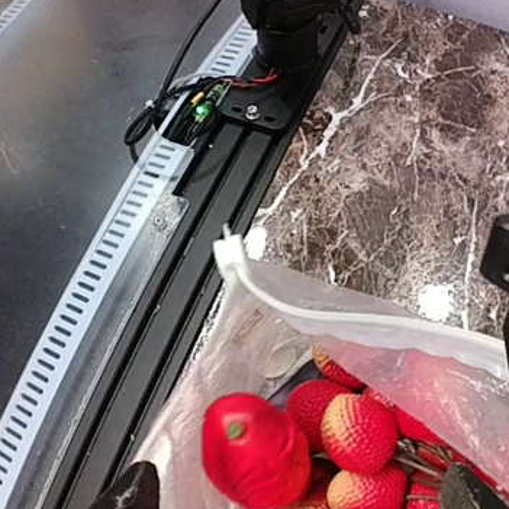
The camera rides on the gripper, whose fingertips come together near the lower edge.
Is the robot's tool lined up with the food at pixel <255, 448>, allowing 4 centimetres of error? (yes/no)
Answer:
No.
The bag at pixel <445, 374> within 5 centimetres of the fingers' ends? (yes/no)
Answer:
No.
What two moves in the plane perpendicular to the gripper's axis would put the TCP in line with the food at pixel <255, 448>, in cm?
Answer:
left by 1.9, down by 7.6
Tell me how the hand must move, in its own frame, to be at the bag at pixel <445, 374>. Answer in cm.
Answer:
right by 4.8, down by 2.1, forward by 6.0
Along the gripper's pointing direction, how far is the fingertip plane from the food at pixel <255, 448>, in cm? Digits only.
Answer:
7.6
